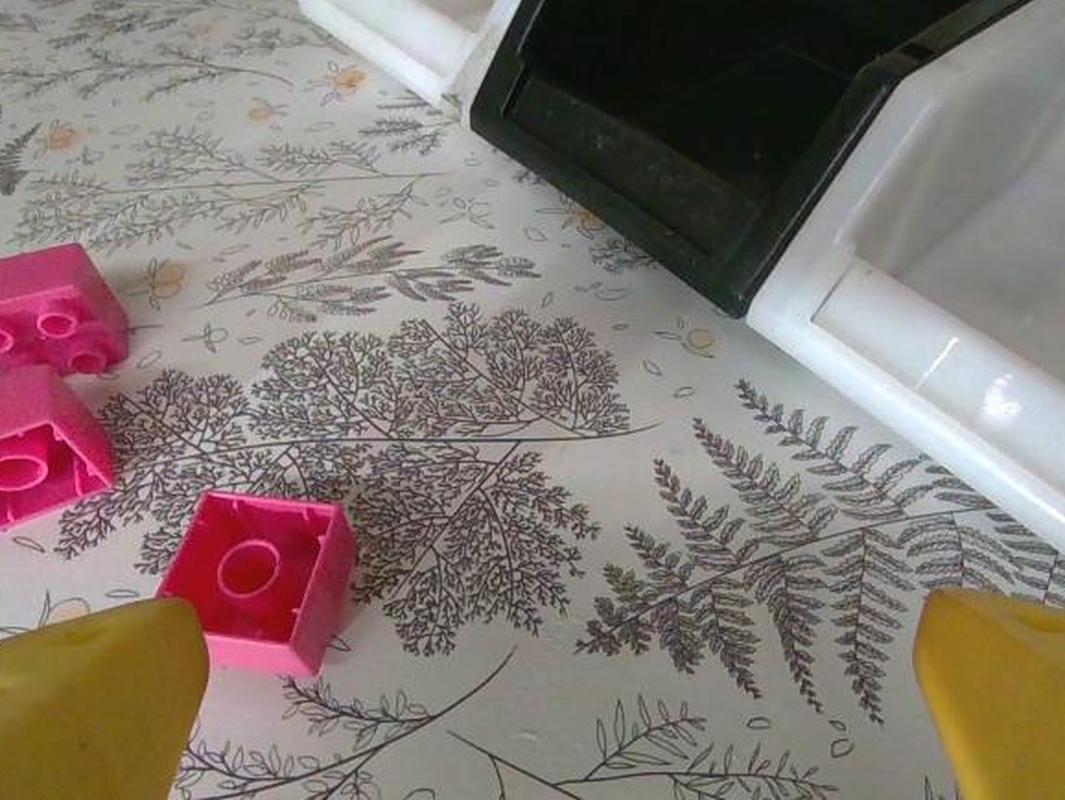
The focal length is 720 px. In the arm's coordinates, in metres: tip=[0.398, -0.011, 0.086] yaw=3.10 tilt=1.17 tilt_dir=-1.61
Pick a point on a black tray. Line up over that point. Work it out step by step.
Black tray: pixel (640, 137)
Going straight down, the gripper lands at: (561, 765)
Gap right in the image ≈ 0.025 m
Gap up in the image ≈ 0.149 m
Image right, in the arm's axes = (cos(yaw), sin(yaw)) = (cos(3.10), sin(3.10)) = (-0.999, 0.042)
Image up, in the arm's axes = (-sin(yaw), cos(yaw)) = (-0.042, -0.999)
Move = gap right * image right + gap up * image up = 0.025 * (-0.999, 0.042) + 0.149 * (-0.042, -0.999) = (-0.031, -0.148) m
Goal = tip + move = (0.398, -0.011) + (-0.031, -0.148) = (0.367, -0.159) m
Distance to move = sqrt((-0.031)^2 + (-0.148)^2) = 0.151 m
Lined up before the move (within 0.02 m)? 0.151 >= 0.02, so no
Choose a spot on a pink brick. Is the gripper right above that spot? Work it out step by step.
Pink brick: pixel (260, 579)
Going straight down, the gripper lands at: (561, 765)
Gap right in the image ≈ -0.064 m
Gap up in the image ≈ 0.032 m
Image right, in the arm's axes = (cos(yaw), sin(yaw)) = (cos(3.10), sin(3.10)) = (-0.999, 0.042)
Image up, in the arm's axes = (-sin(yaw), cos(yaw)) = (-0.042, -0.999)
Move = gap right * image right + gap up * image up = -0.064 * (-0.999, 0.042) + 0.032 * (-0.042, -0.999) = (0.063, -0.035) m
Goal = tip + move = (0.398, -0.011) + (0.063, -0.035) = (0.461, -0.046) m
Distance to move = sqrt(0.063^2 + (-0.035)^2) = 0.072 m
Lined up (within 0.02 m)? 0.072 >= 0.02, so no
